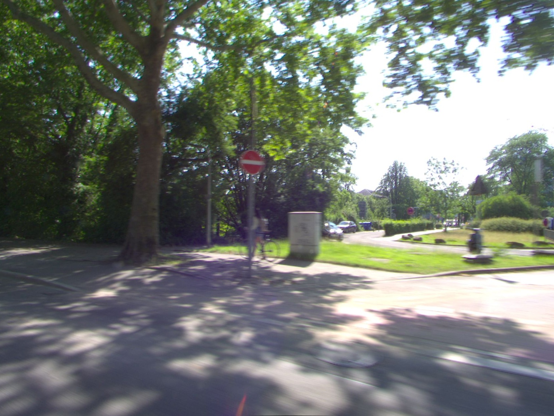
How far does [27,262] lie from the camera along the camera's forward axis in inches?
426

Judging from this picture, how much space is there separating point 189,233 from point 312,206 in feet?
27.9

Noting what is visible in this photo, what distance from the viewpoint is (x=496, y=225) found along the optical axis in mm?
43849

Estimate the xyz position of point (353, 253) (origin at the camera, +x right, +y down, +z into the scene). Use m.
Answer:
(2.74, 1.57, 11.98)

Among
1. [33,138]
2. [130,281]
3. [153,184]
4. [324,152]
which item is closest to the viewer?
[130,281]

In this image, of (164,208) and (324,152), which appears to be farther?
(324,152)

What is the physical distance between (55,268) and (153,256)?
8.41 ft

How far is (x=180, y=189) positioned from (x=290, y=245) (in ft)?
27.1

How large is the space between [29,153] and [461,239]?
3235cm

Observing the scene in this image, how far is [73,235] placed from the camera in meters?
19.9

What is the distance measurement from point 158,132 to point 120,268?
431 centimetres

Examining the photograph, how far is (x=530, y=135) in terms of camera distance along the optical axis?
244 ft

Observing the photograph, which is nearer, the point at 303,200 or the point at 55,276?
the point at 55,276

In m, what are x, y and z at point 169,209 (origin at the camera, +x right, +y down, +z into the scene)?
(-5.53, 0.09, 17.74)

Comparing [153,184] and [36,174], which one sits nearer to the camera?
[153,184]

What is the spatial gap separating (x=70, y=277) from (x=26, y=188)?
1912cm

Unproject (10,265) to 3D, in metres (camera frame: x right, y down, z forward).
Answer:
(-7.95, 1.65, 10.41)

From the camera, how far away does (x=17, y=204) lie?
87.1 feet

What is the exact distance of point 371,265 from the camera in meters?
9.96

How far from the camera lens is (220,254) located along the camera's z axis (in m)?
12.4

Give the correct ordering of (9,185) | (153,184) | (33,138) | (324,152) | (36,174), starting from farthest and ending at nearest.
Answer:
(324,152) → (9,185) → (33,138) → (36,174) → (153,184)

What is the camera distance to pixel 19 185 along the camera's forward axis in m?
22.1

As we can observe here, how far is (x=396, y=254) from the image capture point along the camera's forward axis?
40.6ft
